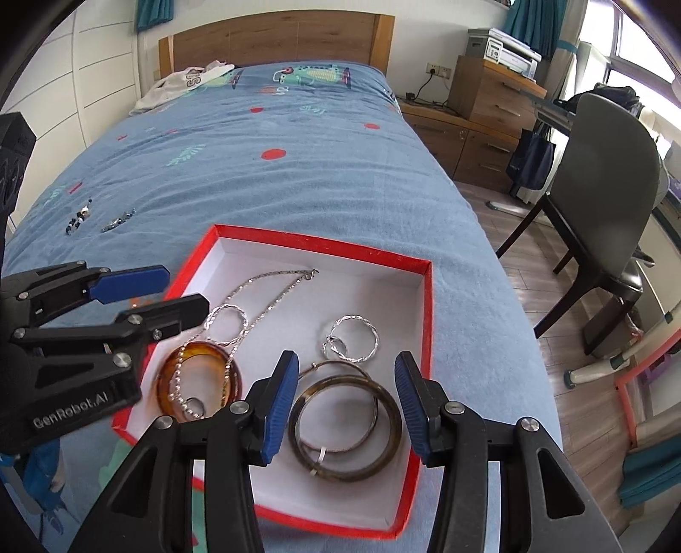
From the camera's viewpoint, the closer of the surface at x=462, y=233 and the surface at x=376, y=121 is the surface at x=462, y=233.
Ranking the surface at x=389, y=428 and the surface at x=537, y=175 by depth, the farther comes out as the surface at x=537, y=175.
The direct distance between the surface at x=225, y=334 and the surface at x=537, y=175 works out to 166.4 centimeters.
Judging by eye, the surface at x=172, y=195 is 31.4 centimeters from the camera.
The surface at x=327, y=456 lies at roughly 15.1 centimeters from the camera.
The scene depth at the surface at x=225, y=334 is 20.0 centimeters.
